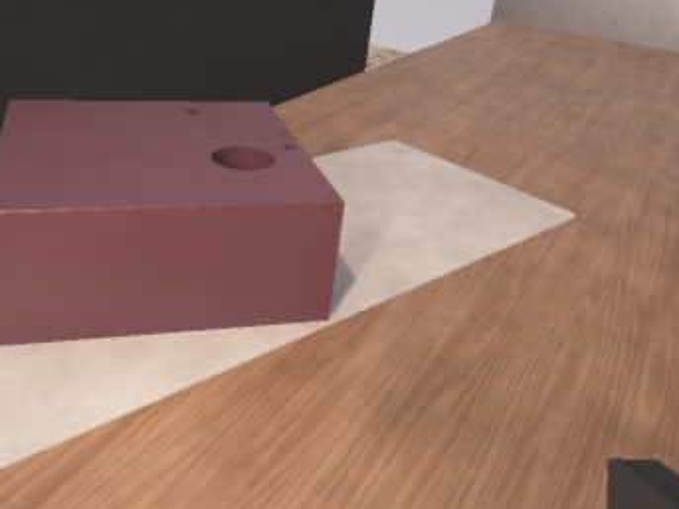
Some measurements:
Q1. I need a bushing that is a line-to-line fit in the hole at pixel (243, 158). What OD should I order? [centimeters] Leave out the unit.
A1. 4

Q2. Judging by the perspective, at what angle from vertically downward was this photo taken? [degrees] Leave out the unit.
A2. 62

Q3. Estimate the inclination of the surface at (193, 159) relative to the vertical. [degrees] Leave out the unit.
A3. 90

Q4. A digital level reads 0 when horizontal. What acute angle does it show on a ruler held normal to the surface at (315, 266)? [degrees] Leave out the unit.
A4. 0

